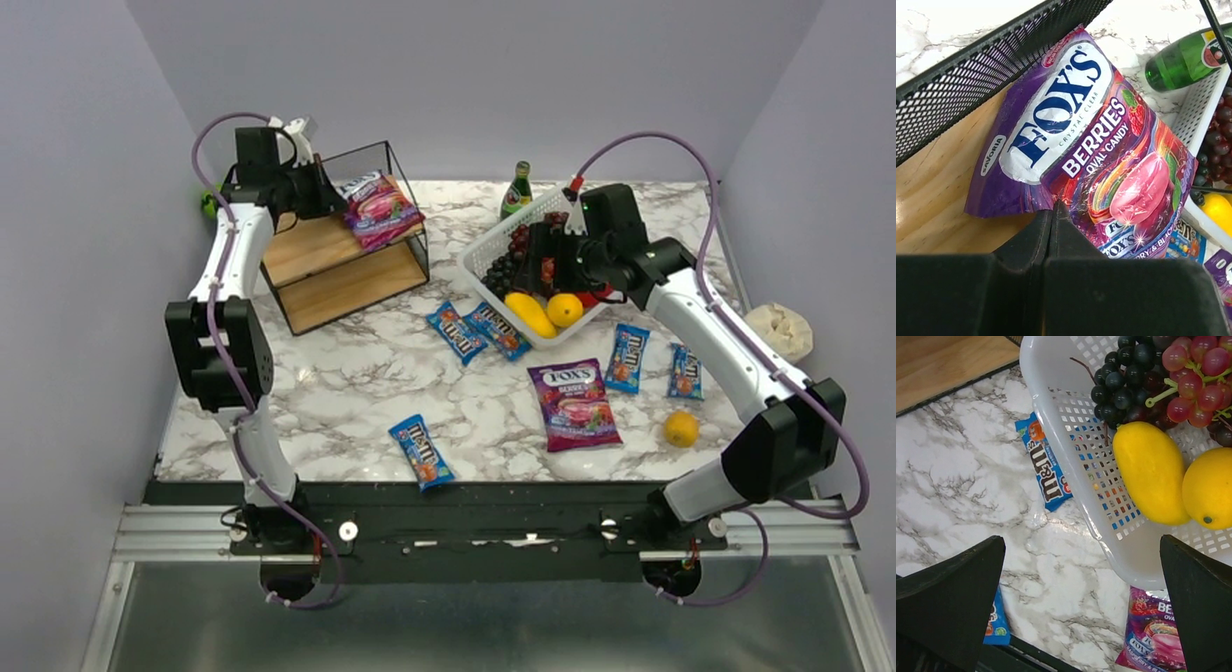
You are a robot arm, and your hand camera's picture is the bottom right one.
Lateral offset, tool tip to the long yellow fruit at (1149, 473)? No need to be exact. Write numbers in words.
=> right by six centimetres
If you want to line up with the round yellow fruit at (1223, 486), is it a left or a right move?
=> right
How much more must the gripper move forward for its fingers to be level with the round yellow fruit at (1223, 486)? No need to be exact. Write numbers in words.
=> seven centimetres
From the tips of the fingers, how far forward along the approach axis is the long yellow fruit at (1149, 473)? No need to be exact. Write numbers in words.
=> eleven centimetres
